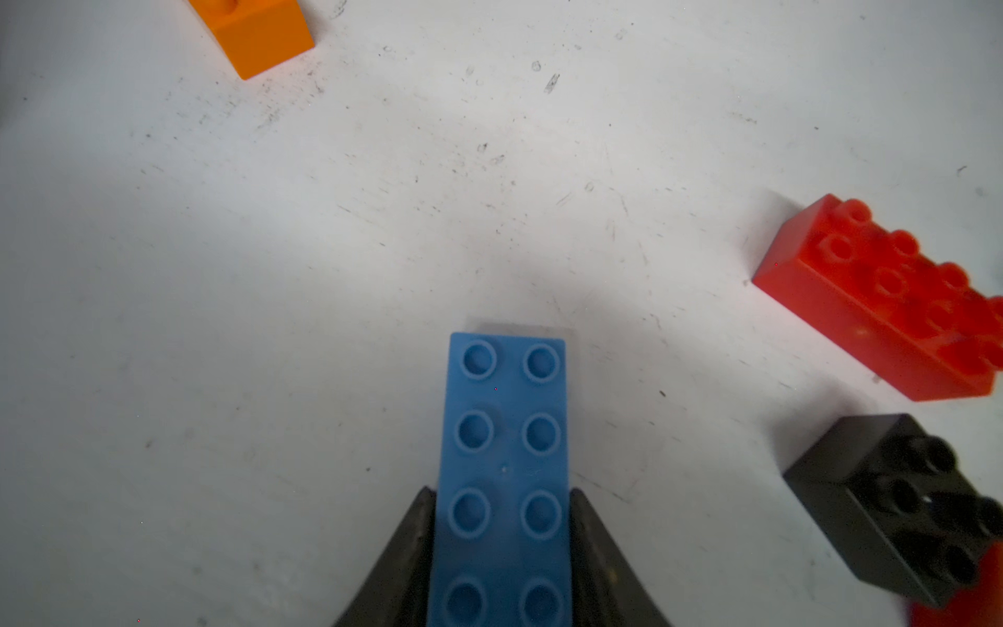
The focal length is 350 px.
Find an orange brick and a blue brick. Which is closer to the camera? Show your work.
Orange brick: at (259, 29), depth ≈ 12.8 cm
Blue brick: at (499, 554), depth ≈ 7.7 cm
Compare the depths: 7.7 < 12.8
Closer to the camera: blue brick
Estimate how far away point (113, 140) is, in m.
0.13
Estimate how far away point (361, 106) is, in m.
0.14
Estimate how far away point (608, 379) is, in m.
0.11
